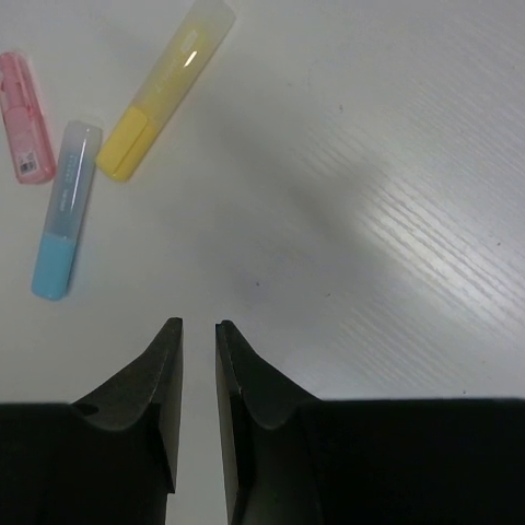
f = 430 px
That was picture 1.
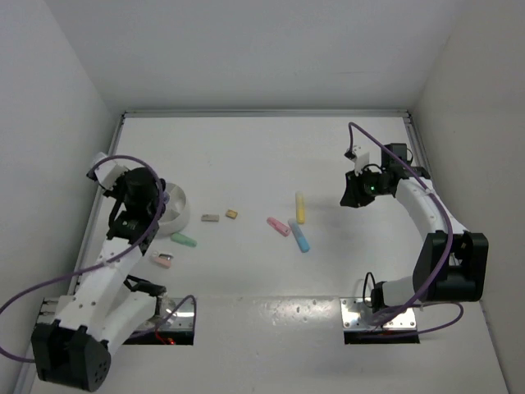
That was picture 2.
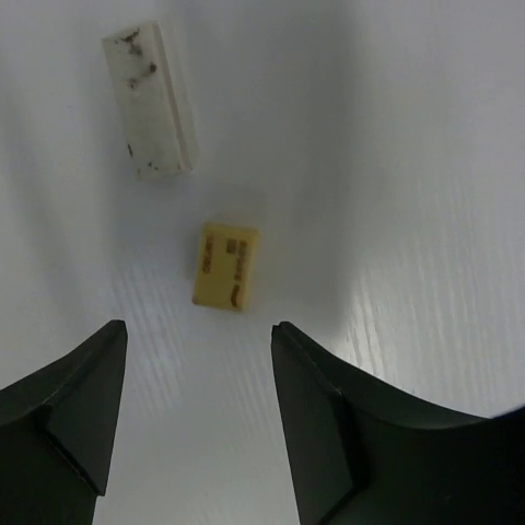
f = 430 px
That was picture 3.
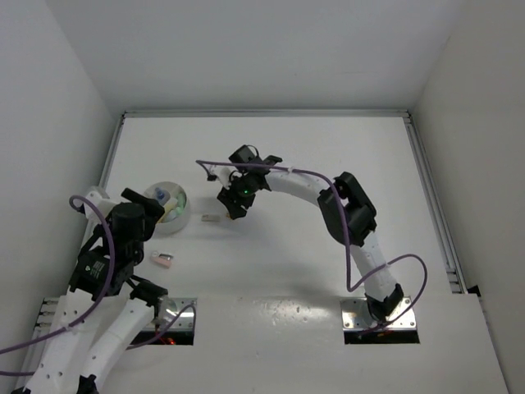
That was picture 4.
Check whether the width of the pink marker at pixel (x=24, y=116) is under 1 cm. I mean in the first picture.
No
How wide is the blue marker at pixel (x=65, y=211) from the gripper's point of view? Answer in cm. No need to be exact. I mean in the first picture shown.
2 cm
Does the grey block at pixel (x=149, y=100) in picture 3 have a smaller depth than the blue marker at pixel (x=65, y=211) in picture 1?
Yes
